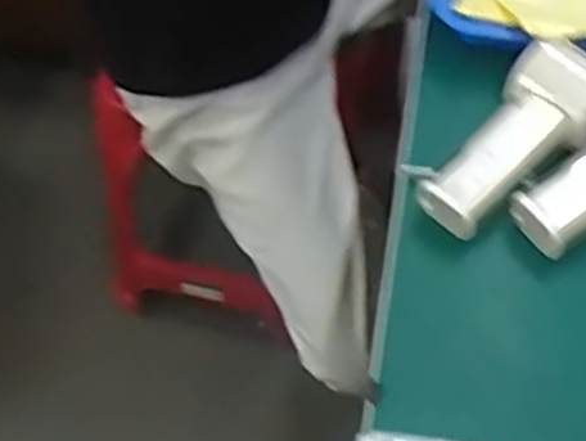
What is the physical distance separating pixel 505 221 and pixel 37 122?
126.8 cm

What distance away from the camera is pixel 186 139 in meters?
0.932

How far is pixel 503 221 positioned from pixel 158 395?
95.1 cm

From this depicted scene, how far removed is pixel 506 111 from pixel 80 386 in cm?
102.8

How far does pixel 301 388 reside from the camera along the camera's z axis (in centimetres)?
130.1

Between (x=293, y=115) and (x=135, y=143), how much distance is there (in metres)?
0.214

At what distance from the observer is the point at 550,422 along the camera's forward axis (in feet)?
1.724

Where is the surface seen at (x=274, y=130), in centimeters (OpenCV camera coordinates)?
(-1.9, -9.4, 92.1)

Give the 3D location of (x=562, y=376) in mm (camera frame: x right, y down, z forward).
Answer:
(172, 99, 528)

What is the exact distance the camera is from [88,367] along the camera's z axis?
1393 mm

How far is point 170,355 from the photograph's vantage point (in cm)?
137.2

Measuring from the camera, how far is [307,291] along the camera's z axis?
3.112 ft

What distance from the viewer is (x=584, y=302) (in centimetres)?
52.7

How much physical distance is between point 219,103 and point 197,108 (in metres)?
0.024

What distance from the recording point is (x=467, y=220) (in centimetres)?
52.0

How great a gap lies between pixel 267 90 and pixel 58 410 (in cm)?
73.9

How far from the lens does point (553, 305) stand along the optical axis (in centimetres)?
53.3

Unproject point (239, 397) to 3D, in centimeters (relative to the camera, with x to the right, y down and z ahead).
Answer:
(-8.4, 28.1, 134.1)

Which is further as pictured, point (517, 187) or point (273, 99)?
point (273, 99)

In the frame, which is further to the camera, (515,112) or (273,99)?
(273,99)
